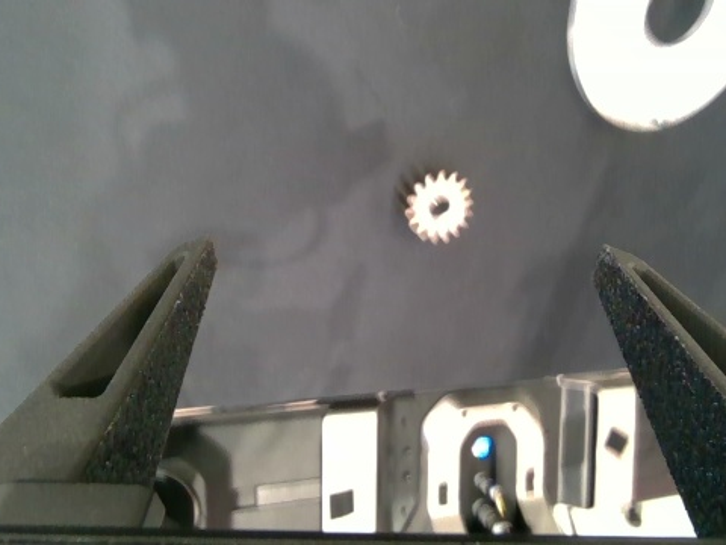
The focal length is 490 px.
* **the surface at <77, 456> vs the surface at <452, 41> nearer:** The surface at <77, 456>
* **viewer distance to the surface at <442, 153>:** 0.306 m
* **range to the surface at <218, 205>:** 0.288 m
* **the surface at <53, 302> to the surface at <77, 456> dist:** 0.270 m
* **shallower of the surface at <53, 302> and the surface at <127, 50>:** The surface at <127, 50>
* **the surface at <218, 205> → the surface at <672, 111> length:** 0.302 m
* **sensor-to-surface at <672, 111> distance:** 0.325 m
